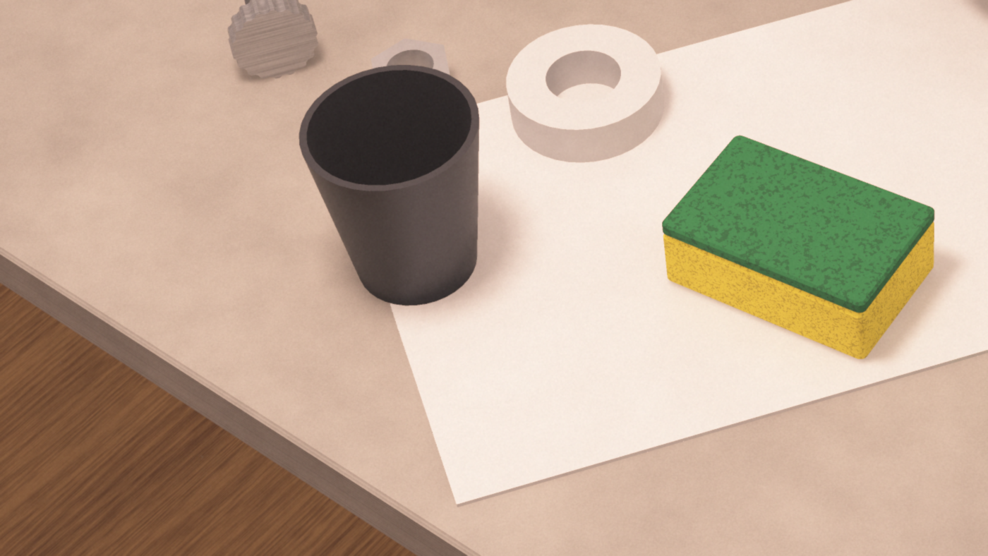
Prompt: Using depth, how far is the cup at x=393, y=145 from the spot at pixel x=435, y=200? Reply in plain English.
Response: A straight line from the cup at x=393, y=145 to the spot at pixel x=435, y=200 would be 6.3 centimeters long.

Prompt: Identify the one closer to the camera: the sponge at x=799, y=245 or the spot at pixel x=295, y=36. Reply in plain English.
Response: Of the two, the sponge at x=799, y=245 and the spot at pixel x=295, y=36, the one nearest the camera is the sponge at x=799, y=245.

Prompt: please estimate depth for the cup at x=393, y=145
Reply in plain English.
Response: In this image, the depth of the cup at x=393, y=145 is roughly 96.1 centimeters.

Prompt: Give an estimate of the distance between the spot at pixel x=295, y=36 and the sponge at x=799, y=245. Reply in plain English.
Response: A string stretched from the spot at pixel x=295, y=36 to the sponge at x=799, y=245 would measure 26.4 centimeters.

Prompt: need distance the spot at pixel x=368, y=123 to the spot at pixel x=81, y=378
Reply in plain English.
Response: The 3D distance between the spot at pixel x=368, y=123 and the spot at pixel x=81, y=378 comes to 93.0 centimeters.

